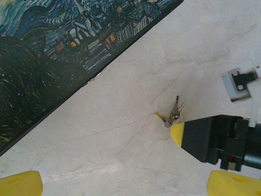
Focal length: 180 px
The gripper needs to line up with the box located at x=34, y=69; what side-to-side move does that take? Left by 6.1 cm.
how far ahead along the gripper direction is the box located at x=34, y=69 5.5 cm.
